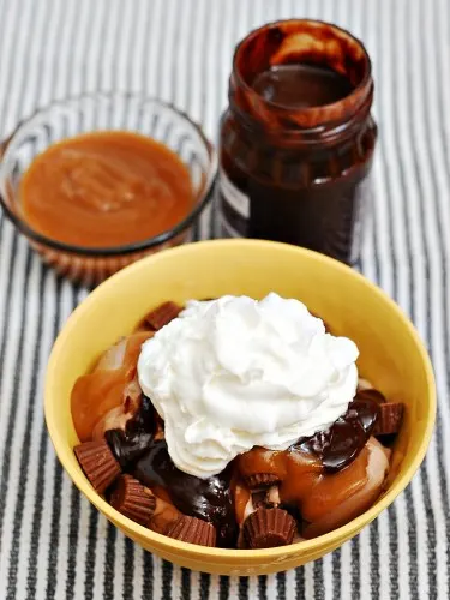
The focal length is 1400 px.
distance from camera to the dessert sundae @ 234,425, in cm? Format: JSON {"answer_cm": 49.4}
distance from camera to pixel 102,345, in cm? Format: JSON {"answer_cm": 56.2}
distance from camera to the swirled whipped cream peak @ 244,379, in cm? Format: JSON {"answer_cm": 49.3}
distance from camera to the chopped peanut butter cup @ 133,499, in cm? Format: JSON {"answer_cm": 50.2}
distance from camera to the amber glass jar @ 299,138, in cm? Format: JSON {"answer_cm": 56.4}
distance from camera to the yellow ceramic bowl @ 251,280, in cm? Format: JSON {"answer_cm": 57.4}
